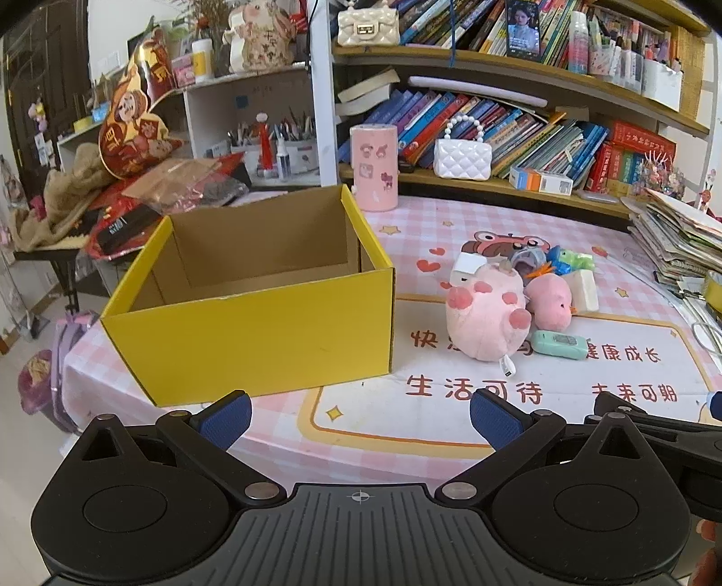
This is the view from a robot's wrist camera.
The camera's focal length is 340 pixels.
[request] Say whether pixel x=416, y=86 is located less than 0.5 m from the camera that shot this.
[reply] no
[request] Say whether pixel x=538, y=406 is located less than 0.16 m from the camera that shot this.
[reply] no
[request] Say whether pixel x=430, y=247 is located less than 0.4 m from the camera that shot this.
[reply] no
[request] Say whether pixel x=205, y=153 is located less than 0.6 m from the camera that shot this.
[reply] no
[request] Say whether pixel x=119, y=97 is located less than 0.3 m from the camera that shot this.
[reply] no
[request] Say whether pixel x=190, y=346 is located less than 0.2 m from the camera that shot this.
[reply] no
